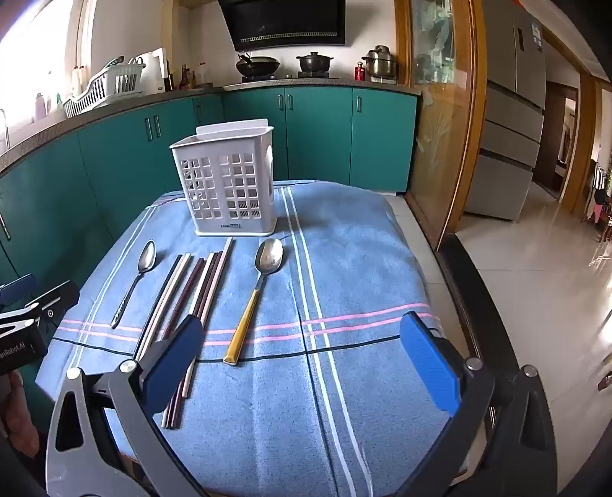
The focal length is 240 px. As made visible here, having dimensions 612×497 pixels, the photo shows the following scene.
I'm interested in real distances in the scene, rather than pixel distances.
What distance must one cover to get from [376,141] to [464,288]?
3.376 ft

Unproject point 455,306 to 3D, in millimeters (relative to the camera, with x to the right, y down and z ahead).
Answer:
(640, 246, 818)

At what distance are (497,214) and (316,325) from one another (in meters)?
1.862

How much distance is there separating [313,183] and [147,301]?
37.8 centimetres

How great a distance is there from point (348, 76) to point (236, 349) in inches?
78.56

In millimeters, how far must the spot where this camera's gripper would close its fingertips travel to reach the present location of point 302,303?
130

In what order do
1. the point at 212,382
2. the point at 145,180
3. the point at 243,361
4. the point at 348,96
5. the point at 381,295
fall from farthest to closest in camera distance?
the point at 348,96 > the point at 145,180 > the point at 381,295 > the point at 243,361 > the point at 212,382

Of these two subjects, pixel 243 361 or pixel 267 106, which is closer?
pixel 243 361

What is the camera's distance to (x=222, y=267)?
303mm

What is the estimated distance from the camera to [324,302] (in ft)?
0.842

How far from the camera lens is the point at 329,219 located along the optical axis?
386mm

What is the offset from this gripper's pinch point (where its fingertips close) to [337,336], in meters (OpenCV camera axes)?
(0.034, 0.051, 0.092)

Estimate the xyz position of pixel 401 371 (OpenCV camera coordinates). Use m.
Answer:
(0.093, 0.116, 0.185)

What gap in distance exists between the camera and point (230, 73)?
4.929 ft

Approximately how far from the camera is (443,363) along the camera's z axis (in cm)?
6.4

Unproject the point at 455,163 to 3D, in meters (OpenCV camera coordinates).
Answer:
(0.688, -0.383, 0.847)

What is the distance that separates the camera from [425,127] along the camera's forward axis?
1.147 metres

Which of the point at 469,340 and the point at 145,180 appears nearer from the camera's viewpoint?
the point at 469,340

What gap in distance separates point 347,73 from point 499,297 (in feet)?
6.068

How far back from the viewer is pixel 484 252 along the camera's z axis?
108.2cm

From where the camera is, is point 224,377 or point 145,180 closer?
point 224,377

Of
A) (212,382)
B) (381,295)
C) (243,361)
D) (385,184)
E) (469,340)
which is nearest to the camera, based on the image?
(212,382)

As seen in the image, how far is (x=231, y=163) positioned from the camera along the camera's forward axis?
28.8 cm

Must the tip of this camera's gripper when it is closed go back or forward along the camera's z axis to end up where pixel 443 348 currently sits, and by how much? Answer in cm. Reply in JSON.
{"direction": "back", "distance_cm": 5.7}

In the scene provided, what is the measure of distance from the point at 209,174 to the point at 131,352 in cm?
25.2

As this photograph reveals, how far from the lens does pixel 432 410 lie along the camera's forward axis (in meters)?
0.148

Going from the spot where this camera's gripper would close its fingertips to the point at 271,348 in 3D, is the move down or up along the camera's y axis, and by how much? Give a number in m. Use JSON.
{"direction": "down", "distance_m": 0.061}
